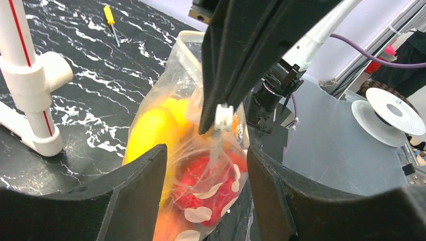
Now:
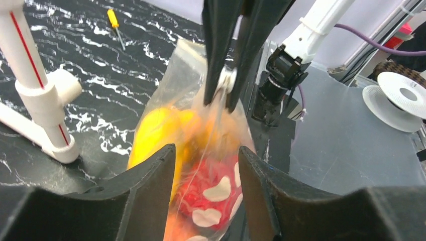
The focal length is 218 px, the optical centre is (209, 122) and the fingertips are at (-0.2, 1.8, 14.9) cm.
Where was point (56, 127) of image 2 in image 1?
[40, 114]
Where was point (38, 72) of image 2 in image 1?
[26, 48]
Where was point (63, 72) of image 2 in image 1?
[53, 54]
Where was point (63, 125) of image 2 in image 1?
[48, 113]
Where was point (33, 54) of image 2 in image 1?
[23, 28]
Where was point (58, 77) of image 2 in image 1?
[47, 59]
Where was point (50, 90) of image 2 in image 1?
[38, 71]
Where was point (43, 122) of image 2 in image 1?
[26, 107]
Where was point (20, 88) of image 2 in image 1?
[4, 64]
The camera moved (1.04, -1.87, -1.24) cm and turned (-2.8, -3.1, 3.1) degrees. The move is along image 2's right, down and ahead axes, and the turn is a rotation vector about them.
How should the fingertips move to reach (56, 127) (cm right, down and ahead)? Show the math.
In image 1: (40, 114)
Lens distortion: small
Corrected for the turn = (40, 114) rotated by (2.8, 3.1, -3.1) degrees = (57, 112)
Parallax in y = 112 - 127 = -15 px
Pixels from centre = 112 - 122 = -10 px
Depth = (focal length · move down - pixels from centre · move ahead) / parallax = (218 · (-1.87) - (-10) · (-1.24)) / (-15) = (-407.66 - 12.4) / (-15) = -420.06 / (-15) = 28.0 cm
Right of the camera ≈ -19.9 cm
Down from the camera ≈ 0.7 cm
From the fingertips = (right, down, depth) - fingertips = (-19.9, 0.7, 28.0) - (-0.2, 1.8, 14.9) = (-19.7, -1.1, 13.1) cm
If I closed now, would that point be between the fingertips? no
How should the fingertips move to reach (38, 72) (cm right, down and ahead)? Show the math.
In image 1: (26, 48)
Lens distortion: small
Corrected for the turn = (26, 48) rotated by (2.8, 3.1, -3.1) degrees = (39, 49)
Parallax in y = 49 - 72 = -23 px
Pixels from centre = 49 - 122 = -73 px
Depth = (focal length · move down - pixels from centre · move ahead) / parallax = (218 · (-1.87) - (-73) · (-1.24)) / (-23) = (-407.66 - 90.52) / (-23) = -498.18 / (-23) = 21.7 cm
Right of the camera ≈ -17.3 cm
Down from the camera ≈ -5.1 cm
From the fingertips = (right, down, depth) - fingertips = (-17.3, -5.1, 21.7) - (-0.2, 1.8, 14.9) = (-17.1, -6.9, 6.8) cm
If I closed now, would that point be between the fingertips? no
